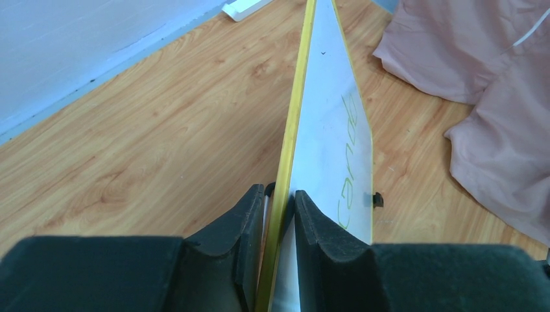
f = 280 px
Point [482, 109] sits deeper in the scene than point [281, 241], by 384 mm.
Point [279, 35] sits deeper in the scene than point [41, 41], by 192 mm.
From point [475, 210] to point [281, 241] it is 453 mm.
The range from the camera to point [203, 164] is 403 mm.
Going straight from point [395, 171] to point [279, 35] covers 337 mm.
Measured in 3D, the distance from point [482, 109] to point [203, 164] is 504 mm.
